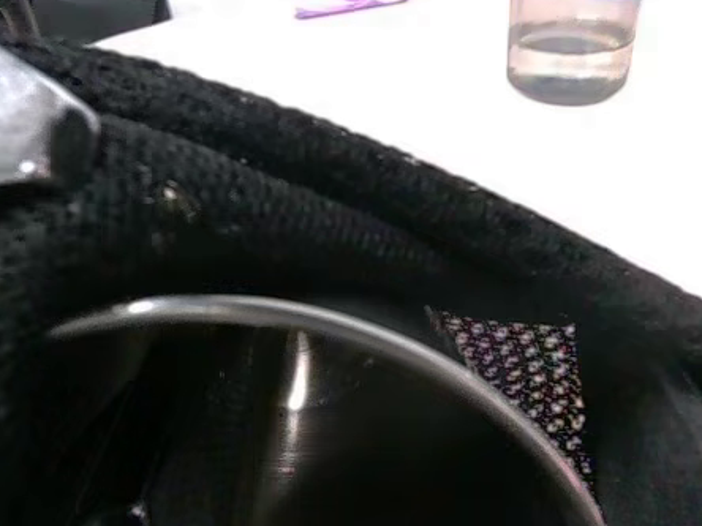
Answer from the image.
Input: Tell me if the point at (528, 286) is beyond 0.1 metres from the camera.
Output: no
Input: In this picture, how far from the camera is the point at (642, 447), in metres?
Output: Maybe 0.068 metres.
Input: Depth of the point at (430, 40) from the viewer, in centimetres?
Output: 51.1 centimetres, roughly.
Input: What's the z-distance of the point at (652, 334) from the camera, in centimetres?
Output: 6.2 centimetres or so.
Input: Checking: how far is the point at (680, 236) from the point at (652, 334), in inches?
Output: About 9.5 inches.
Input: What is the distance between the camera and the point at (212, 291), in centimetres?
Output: 5.5 centimetres or so.
